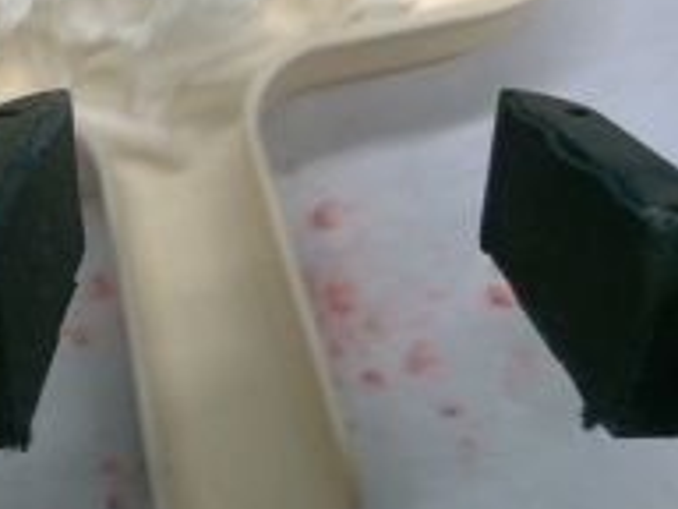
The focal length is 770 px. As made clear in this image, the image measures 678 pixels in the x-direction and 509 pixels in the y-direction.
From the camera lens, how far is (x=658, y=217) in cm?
7.7

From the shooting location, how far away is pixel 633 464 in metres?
0.131

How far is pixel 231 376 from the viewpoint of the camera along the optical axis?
4.95 inches

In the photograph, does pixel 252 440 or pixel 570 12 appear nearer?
pixel 252 440

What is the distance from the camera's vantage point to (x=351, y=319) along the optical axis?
13.1 centimetres

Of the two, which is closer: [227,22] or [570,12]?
[227,22]

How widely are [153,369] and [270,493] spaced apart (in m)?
0.027

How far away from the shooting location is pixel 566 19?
15.4cm

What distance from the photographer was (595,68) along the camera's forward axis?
0.151 m

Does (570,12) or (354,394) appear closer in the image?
(354,394)

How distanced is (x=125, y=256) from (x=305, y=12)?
0.055 meters

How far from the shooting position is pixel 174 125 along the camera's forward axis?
5.41 inches

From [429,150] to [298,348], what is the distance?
4.4 cm

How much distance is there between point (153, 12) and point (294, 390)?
6.6cm

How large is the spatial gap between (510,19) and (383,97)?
0.090 ft

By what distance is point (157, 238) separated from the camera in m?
0.131

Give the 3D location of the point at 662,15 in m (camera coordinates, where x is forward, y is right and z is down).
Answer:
(0.157, 0.063, -0.047)

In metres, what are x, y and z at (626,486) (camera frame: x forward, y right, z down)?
(0.129, 0.044, 0.036)

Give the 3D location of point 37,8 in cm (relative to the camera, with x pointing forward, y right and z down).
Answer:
(11.8, -4.9, -4.0)

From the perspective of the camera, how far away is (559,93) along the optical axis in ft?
0.489
